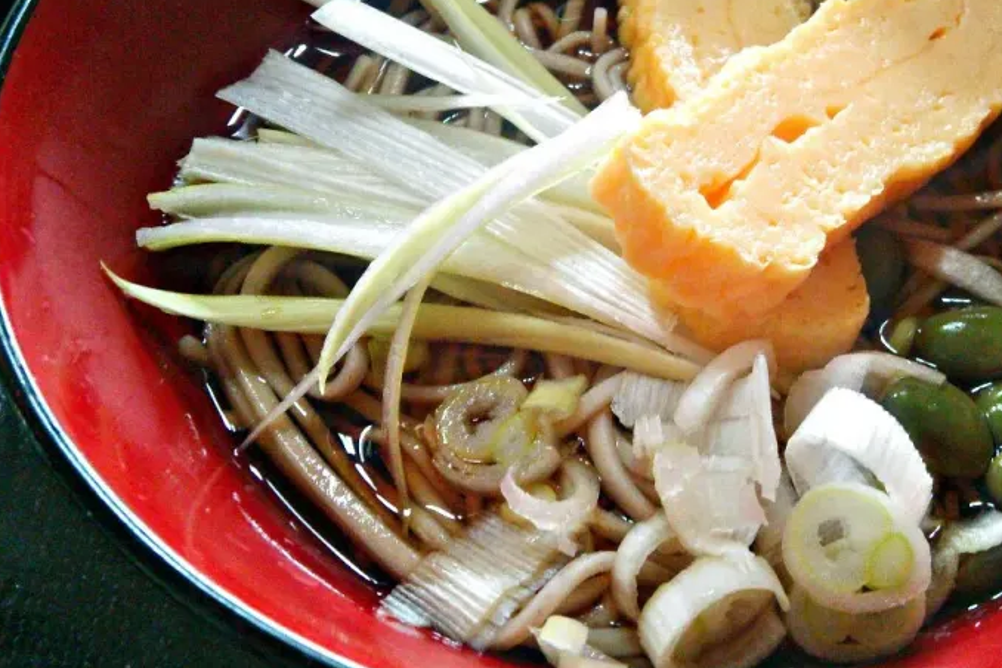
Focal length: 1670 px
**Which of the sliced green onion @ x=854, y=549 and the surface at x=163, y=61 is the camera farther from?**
The surface at x=163, y=61.

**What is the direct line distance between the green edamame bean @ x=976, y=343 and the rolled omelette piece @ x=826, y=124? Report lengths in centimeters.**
Roughly 3.4 cm.

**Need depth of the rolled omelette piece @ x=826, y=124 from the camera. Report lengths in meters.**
Roughly 0.216 m.

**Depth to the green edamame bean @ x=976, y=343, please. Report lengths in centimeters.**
Roughly 21.3 cm.

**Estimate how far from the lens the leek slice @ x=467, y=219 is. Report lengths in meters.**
Roughly 0.207 m.

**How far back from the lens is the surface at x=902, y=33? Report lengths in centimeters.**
Roughly 22.7 cm.

